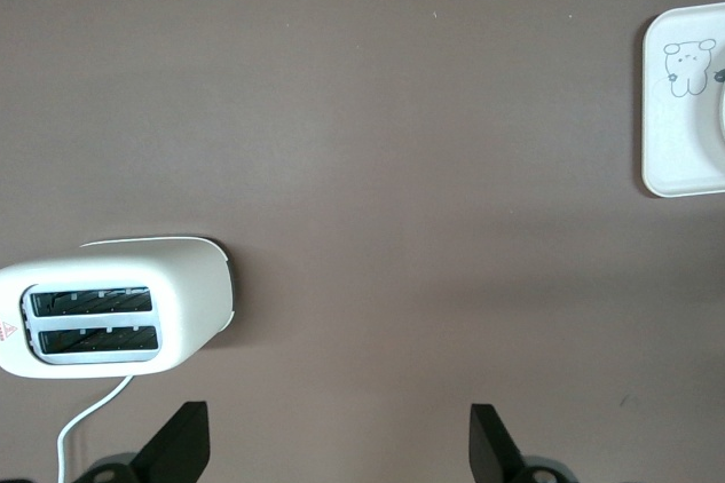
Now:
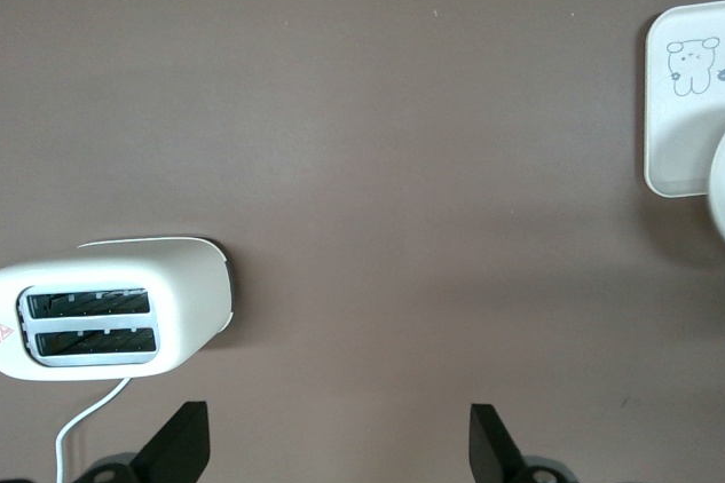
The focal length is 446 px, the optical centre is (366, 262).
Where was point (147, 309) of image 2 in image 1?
[149, 307]
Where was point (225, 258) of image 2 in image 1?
[226, 257]
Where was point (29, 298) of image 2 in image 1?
[32, 296]
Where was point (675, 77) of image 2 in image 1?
[672, 78]
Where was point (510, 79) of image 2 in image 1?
[509, 80]
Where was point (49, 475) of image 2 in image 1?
[50, 474]
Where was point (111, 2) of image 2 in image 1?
[114, 5]
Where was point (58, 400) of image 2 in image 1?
[61, 398]
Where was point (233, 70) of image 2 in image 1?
[234, 71]
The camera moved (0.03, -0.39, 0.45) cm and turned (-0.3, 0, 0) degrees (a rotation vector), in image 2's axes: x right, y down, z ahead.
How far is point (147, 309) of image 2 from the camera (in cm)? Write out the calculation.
In image 1: (149, 307)
Lens distortion: small
With the camera's turn undone = (149, 307) rotated by (0.3, 0, 0) degrees = (149, 305)
Shift in y = 305 - 309 = -4 px, too small to triangulate
Depth ~ 46.1 cm
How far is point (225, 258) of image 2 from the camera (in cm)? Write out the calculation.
In image 1: (226, 257)
Lens distortion: small
With the camera's turn undone = (226, 257) rotated by (0.3, 0, 0) degrees = (226, 255)
Shift in y = 255 - 258 = -3 px, too small to triangulate
Depth ~ 59.0 cm
